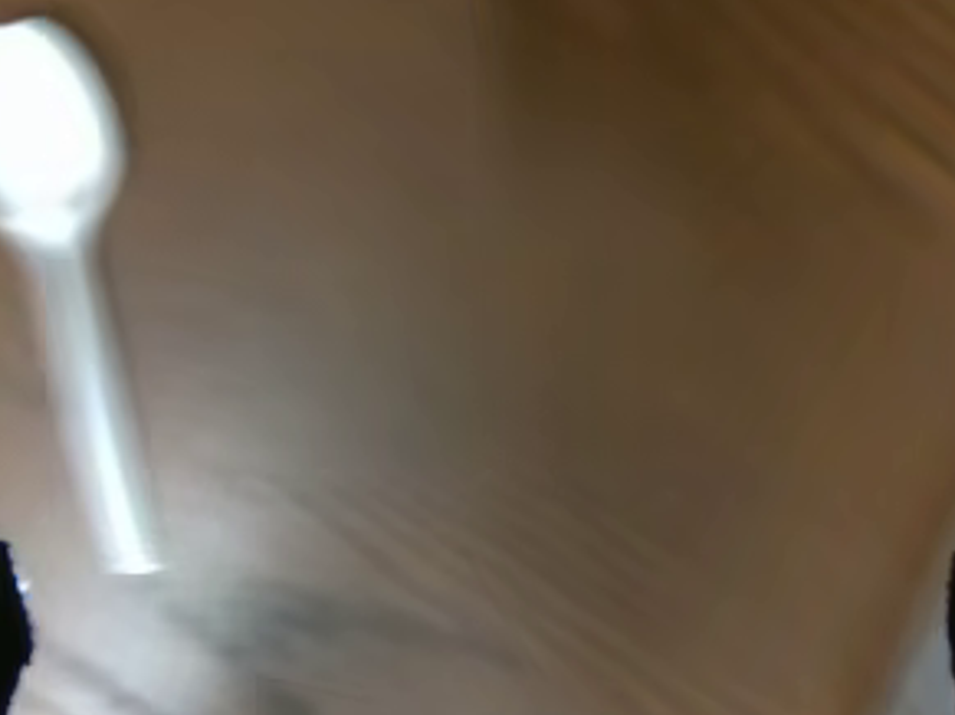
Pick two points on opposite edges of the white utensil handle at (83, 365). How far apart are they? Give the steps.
Real size ≈ 10.3 cm
Edges: (54, 246), (133, 571)
Size in the image = √((133 − 54)² + (571 − 246)²) = 334 px
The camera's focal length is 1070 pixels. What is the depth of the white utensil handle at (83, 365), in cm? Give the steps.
Distance = focal length × real size ÷ size in the image = 1070 × 10.3 ÷ 334 = 33.0 cm
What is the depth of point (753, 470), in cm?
33.9
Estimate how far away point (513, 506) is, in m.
0.334
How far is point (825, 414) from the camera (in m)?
0.340
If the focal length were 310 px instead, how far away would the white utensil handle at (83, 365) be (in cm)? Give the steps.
Distance = focal length × real size ÷ size in the image = 310 × 10.3 ÷ 334 = 9.6 cm
